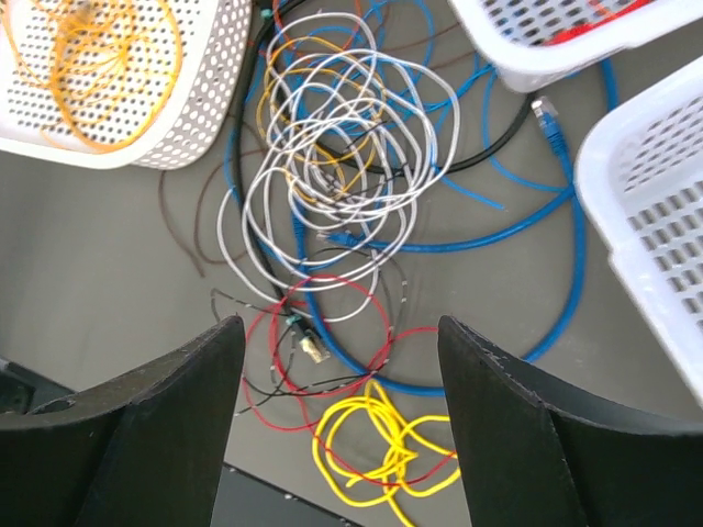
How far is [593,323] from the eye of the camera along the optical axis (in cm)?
29.7

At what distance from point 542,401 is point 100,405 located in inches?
3.10

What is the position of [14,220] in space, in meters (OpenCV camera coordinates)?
(-0.361, -0.050, 0.456)

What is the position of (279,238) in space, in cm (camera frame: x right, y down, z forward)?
(-6.1, -2.4, 36.8)

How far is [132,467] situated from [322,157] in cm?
31.5

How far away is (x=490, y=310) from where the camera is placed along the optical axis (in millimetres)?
317

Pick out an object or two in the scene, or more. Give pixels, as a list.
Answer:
- tangled cables [342, 165]

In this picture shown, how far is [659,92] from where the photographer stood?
208 millimetres

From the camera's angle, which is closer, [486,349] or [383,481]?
[486,349]

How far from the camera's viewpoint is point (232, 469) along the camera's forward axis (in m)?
0.36

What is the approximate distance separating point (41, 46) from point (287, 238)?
1.211 feet

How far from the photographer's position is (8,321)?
44.4 cm

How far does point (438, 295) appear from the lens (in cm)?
32.8

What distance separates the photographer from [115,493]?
6.6 cm

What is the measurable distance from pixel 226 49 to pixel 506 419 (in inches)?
13.97

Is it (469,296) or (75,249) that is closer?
(469,296)

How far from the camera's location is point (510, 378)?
0.302ft
